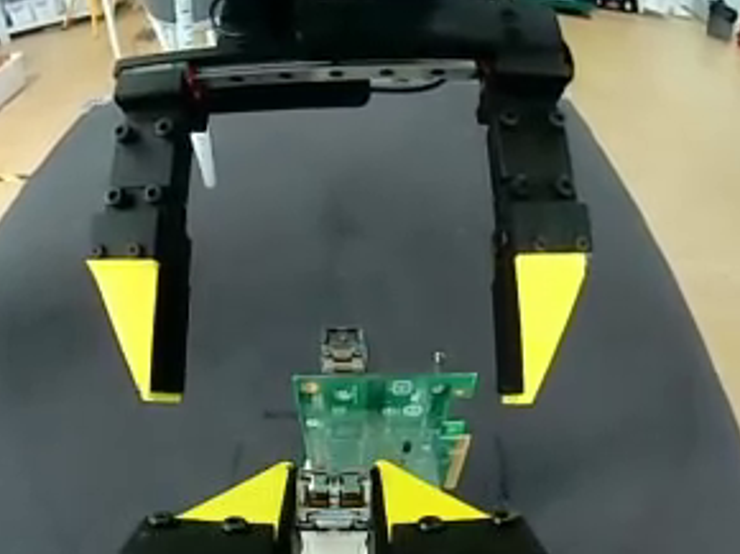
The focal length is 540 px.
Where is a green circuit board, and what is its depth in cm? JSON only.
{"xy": [363, 419], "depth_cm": 20.1}
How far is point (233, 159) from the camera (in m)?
0.564
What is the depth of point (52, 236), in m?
0.491
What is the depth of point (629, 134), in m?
2.037
